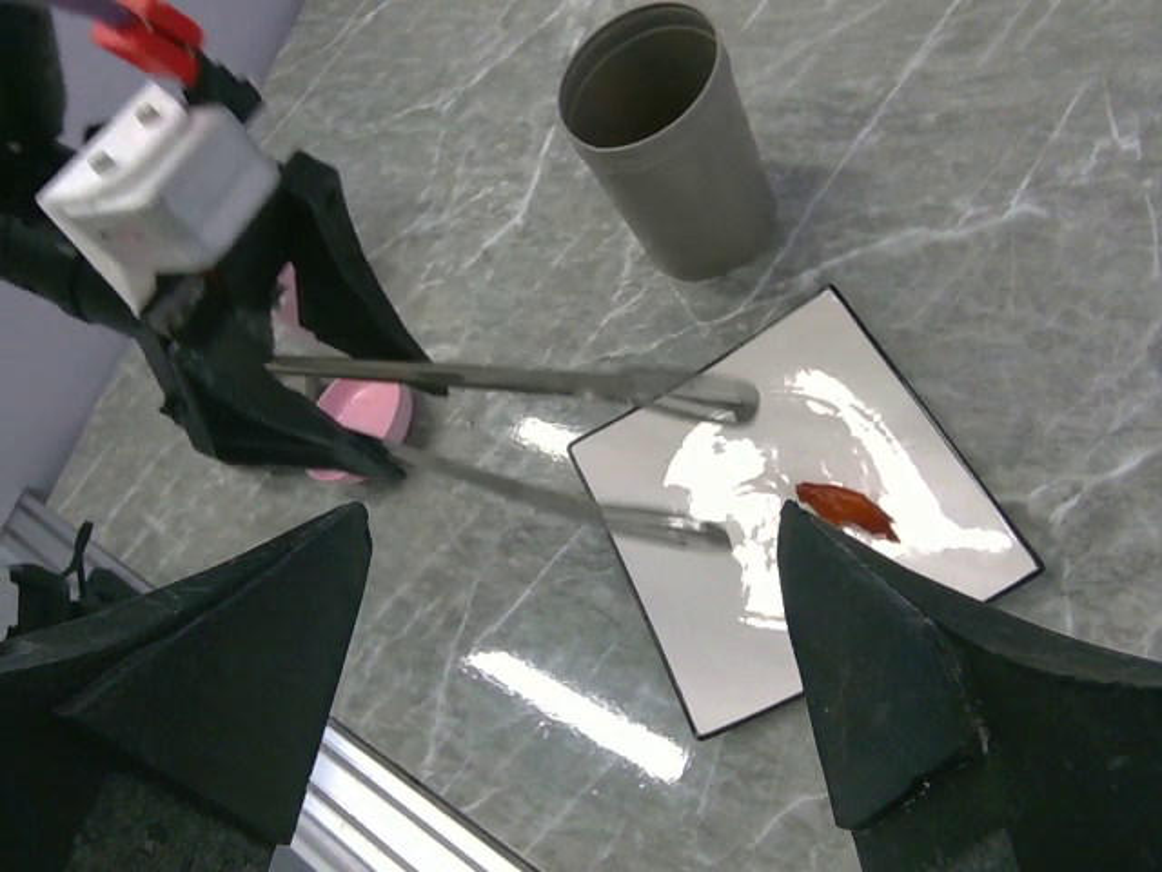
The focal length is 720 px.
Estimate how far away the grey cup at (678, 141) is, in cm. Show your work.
Real size ≈ 9.9 cm
Endpoints: (593, 170), (746, 119)
Size in the image = √((746 - 593)² + (170 - 119)²) = 161 px
Distance = focal length · real size / size in the image = 720 · 9.9 / 161 = 44.3 cm
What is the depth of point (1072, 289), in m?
0.430
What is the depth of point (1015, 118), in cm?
47.6
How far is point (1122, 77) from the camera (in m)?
0.455
